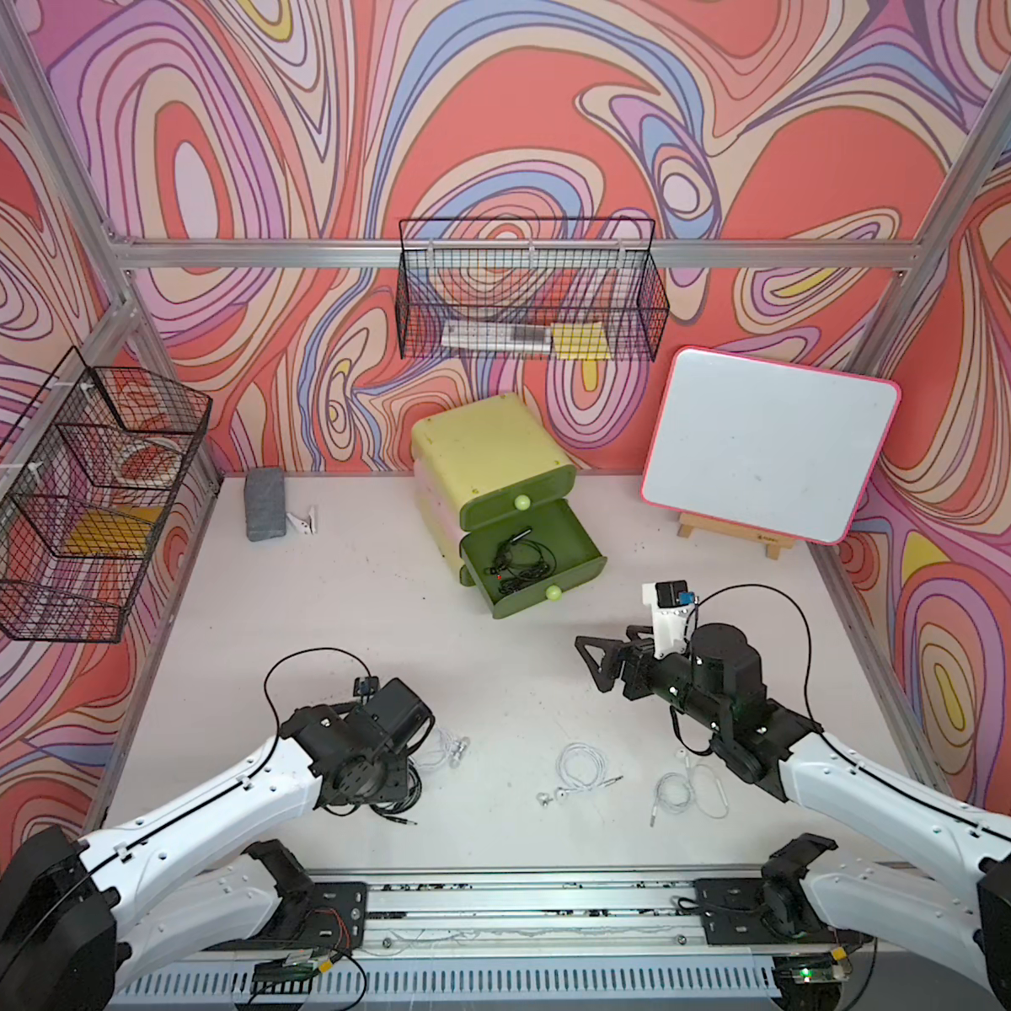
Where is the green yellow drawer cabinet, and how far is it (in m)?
(491, 484), 0.907 m
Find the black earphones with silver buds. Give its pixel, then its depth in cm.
(513, 576), 96.0 cm
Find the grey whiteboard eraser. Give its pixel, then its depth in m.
(265, 491), 1.162 m
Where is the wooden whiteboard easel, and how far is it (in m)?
(773, 545), 1.074 m
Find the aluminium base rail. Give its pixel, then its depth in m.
(430, 943), 0.734 m
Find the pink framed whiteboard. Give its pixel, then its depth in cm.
(767, 444), 103.2 cm
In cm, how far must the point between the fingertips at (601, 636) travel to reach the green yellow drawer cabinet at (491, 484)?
26.8
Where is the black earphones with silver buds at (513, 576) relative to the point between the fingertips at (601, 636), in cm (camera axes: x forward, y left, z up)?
12.3, 11.3, 7.2
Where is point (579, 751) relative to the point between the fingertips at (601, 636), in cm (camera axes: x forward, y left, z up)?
3.9, 2.5, -16.9
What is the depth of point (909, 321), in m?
0.96
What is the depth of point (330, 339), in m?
1.04
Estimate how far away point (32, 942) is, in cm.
39.8
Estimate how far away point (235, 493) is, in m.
1.21
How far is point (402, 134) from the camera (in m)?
0.81
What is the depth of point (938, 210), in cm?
85.6
